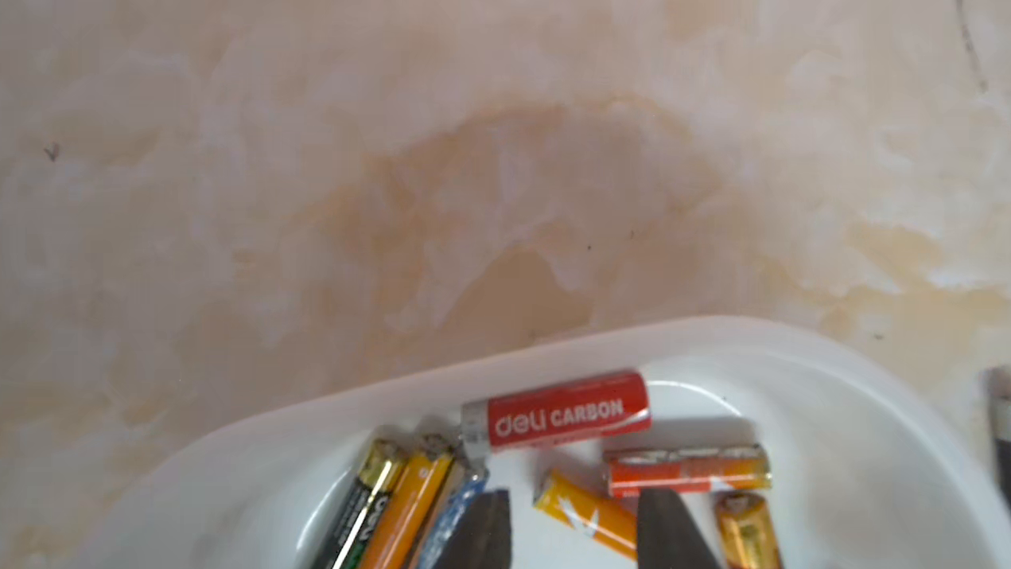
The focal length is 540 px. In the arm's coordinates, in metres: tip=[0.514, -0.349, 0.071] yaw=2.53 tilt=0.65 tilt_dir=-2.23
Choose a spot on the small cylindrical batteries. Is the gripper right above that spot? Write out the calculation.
Small cylindrical batteries: pixel (559, 414)
Where the gripper would land: (563, 448)
Offset right in the image ≈ -0.001 m
Offset up in the image ≈ 0.010 m
Image right, in the arm's axes = (cos(yaw), sin(yaw)) = (cos(2.53), sin(2.53)) = (-0.819, 0.574)
Image up, in the arm's axes = (-sin(yaw), cos(yaw)) = (-0.574, -0.819)
Move = offset right × image right + offset up × image up = -0.001 × (-0.819, 0.574) + 0.010 × (-0.574, -0.819) = (-0.005, -0.009) m
Goal = tip + move = (0.514, -0.349) + (-0.005, -0.009) = (0.509, -0.358) m
Length of the move = √((-0.005)² + (-0.009)²) = 0.010 m
Lined up (within 0.02 m)? 0.010 < 0.02, so yes
